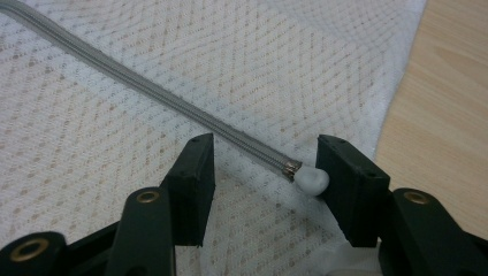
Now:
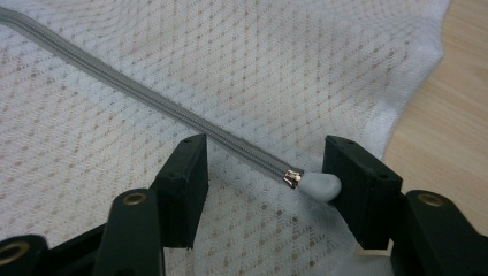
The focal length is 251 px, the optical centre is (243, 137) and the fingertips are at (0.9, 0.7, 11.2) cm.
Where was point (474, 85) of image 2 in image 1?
[439, 64]
